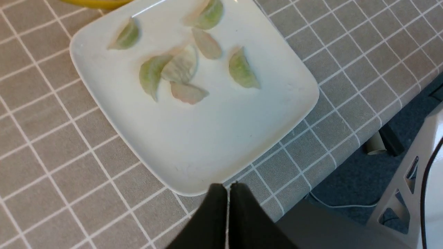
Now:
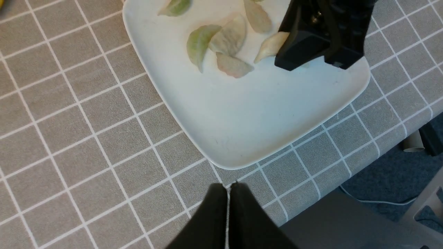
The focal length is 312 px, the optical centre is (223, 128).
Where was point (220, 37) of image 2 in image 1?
[172, 66]
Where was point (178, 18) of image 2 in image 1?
[128, 51]
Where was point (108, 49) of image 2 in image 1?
[58, 86]
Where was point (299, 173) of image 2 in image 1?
[261, 191]
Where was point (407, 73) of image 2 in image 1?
[354, 86]
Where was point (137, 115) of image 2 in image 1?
[93, 150]
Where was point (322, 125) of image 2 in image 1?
[279, 142]
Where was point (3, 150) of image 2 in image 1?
out of view
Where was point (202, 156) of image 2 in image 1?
[163, 185]
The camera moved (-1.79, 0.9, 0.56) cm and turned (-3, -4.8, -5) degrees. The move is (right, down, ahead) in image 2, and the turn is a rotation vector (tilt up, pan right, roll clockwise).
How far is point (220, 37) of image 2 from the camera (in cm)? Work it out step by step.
Match in image 1: (172, 66)
Lens distortion: small
With the camera's turn undone = (172, 66) rotated by (3, 4.8, 5) degrees = (204, 46)
Shift in x = 204 - 220 = -16 px
Pixels from centre = 204 - 223 = -19 px
Depth = (focal length * move right - pixels from centre * move ahead) / shift = (312 * (-1.79) - (-19) * 0.56) / (-16) = (-558.48 - (-10.64)) / (-16) = -547.84 / (-16) = 34.2 cm
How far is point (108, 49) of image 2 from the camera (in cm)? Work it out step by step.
Match in image 1: (58, 86)
Lens distortion: small
With the camera's turn undone = (58, 86) rotated by (3, 4.8, 5) degrees = (94, 58)
Shift in x = 94 - 108 = -14 px
Pixels from centre = 94 - 223 = -129 px
Depth = (focal length * move right - pixels from centre * move ahead) / shift = (312 * (-1.79) - (-129) * 0.56) / (-14) = (-558.48 - (-72.24)) / (-14) = -486.24 / (-14) = 34.7 cm
